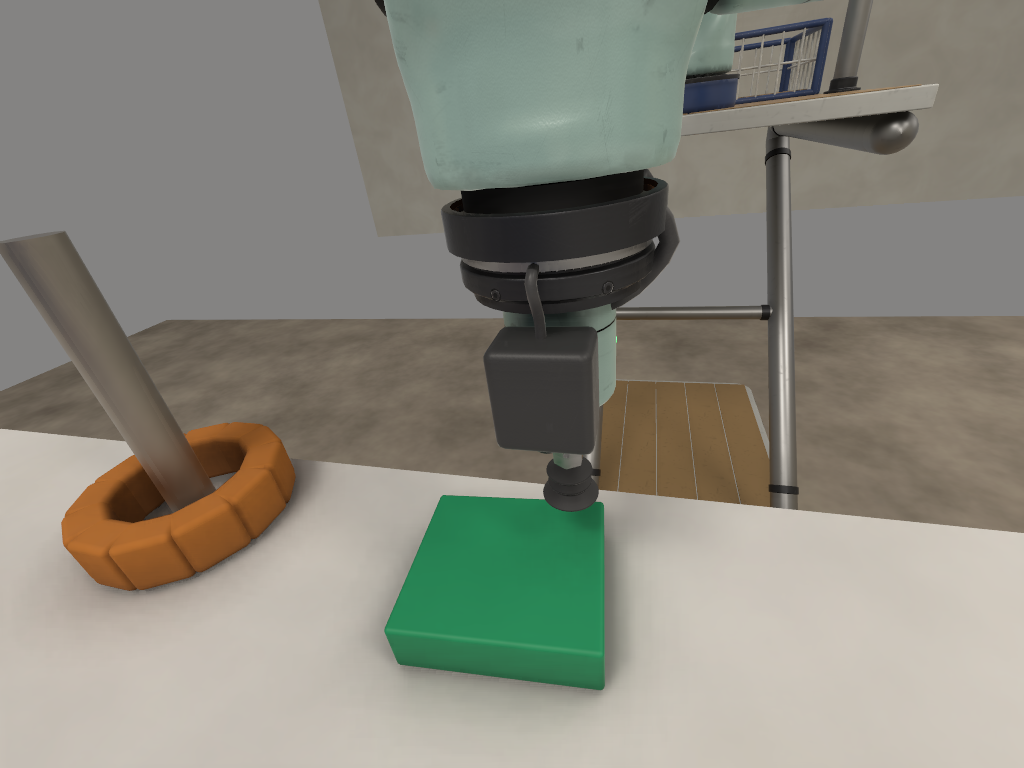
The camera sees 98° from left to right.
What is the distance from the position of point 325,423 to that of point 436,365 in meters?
0.601

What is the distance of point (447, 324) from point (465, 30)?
2659 mm

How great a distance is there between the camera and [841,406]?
1587 mm

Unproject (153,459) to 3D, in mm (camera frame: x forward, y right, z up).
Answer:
(262, -210, -44)

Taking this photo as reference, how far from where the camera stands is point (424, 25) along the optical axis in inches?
3.87

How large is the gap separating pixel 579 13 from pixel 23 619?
1.229ft

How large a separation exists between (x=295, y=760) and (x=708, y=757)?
153mm

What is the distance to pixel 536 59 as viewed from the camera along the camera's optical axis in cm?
9.9

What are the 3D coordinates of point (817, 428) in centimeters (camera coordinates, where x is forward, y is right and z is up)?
(149.8, 102.3, -14.9)

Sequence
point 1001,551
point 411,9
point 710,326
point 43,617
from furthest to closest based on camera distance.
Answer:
point 710,326 → point 43,617 → point 1001,551 → point 411,9

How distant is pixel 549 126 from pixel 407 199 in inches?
224.91

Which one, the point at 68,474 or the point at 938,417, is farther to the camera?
the point at 938,417

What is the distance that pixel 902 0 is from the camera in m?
3.446

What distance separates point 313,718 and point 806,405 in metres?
1.833

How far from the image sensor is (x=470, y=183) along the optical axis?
115 mm

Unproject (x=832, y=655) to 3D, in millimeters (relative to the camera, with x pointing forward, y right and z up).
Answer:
(181, 130, -110)

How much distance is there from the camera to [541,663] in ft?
0.577

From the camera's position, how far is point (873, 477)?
4.215ft

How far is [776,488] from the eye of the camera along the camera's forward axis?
37.77 inches

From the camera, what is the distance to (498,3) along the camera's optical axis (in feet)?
0.306

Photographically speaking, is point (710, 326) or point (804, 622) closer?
point (804, 622)

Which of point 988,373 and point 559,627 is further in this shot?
point 988,373

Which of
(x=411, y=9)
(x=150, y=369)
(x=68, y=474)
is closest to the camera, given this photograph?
(x=411, y=9)
